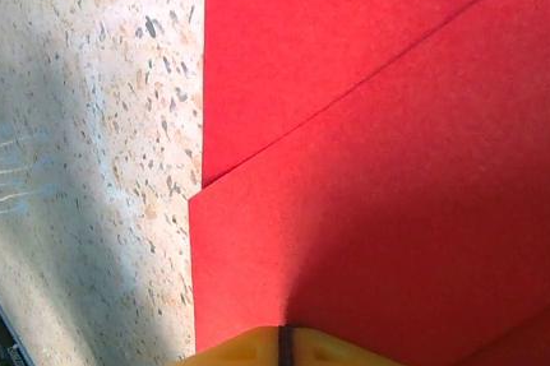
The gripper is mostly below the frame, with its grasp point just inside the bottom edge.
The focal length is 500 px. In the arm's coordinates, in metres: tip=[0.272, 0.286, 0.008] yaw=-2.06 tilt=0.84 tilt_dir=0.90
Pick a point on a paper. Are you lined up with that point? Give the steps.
Paper: at (444, 112)
Going straight down, the gripper lands at: (298, 347)
Gap right in the picture: about 0.027 m
Gap up in the picture: about 0.049 m
Picture right, in the arm's axes = (cos(yaw), sin(yaw)) = (cos(-2.06), sin(-2.06)) = (-0.470, -0.883)
Picture up, in the arm's axes = (-sin(yaw), cos(yaw)) = (0.883, -0.470)
Move = gap right * picture right + gap up * picture up = 0.027 * (-0.470, -0.883) + 0.049 * (0.883, -0.470) = (0.031, -0.047) m
Goal = tip + move = (0.272, 0.286) + (0.031, -0.047) = (0.303, 0.239) m
Length of the move = sqrt(0.031^2 + (-0.047)^2) = 0.056 m
Lined up (within 0.02 m)? 0.056 >= 0.02, so no
